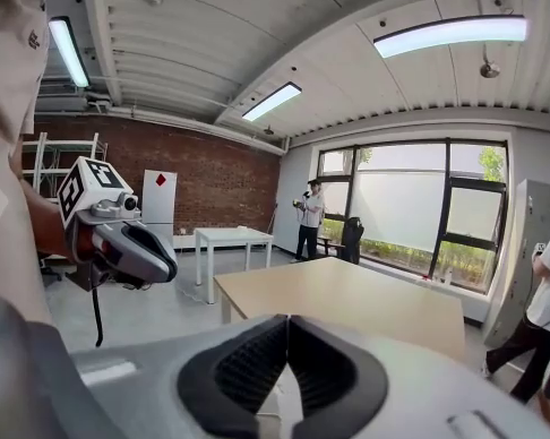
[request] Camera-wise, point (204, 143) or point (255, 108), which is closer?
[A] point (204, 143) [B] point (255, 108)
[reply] [B] point (255, 108)
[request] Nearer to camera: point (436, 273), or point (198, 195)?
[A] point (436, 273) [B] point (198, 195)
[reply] [A] point (436, 273)
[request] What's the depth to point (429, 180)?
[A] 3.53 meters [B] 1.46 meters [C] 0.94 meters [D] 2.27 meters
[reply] [D] 2.27 meters
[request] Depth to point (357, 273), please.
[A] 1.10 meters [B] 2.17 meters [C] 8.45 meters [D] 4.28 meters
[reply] [A] 1.10 meters
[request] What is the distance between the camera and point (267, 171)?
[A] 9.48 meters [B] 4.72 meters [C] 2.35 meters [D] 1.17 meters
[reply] [B] 4.72 meters
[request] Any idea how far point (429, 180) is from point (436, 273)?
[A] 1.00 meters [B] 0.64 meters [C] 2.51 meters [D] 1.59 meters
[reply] [D] 1.59 meters
